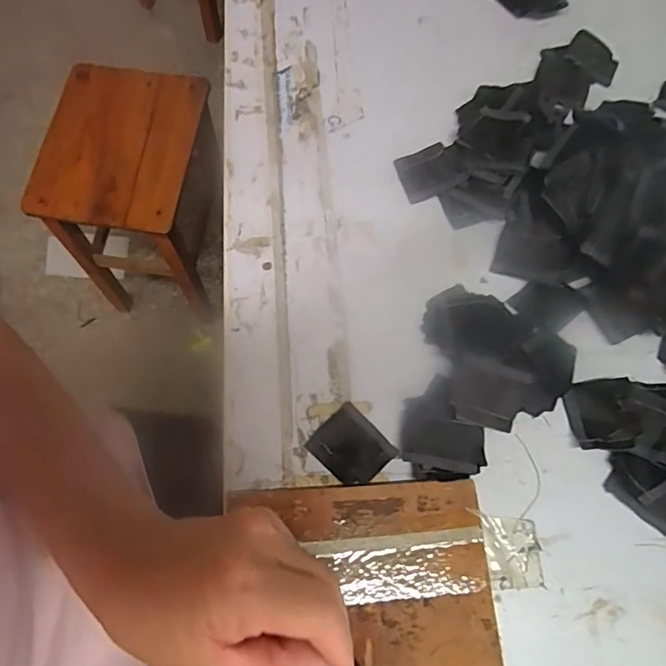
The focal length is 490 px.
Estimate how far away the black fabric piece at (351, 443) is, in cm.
37.3
